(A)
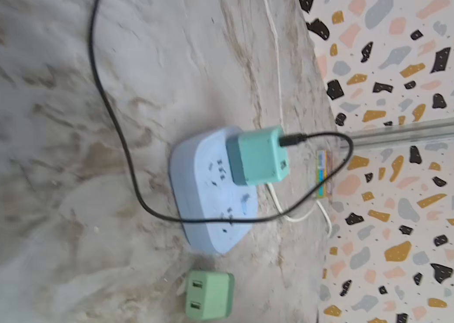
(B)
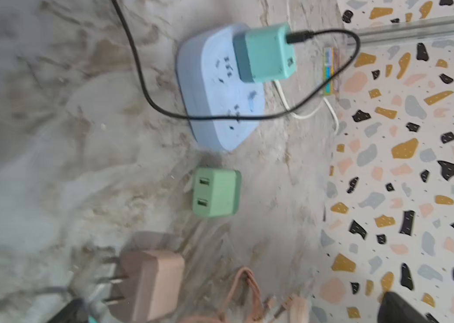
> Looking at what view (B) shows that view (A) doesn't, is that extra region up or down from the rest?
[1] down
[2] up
1
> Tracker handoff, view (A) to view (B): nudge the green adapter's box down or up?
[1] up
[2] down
1
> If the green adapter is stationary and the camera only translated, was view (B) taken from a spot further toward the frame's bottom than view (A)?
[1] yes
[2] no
1
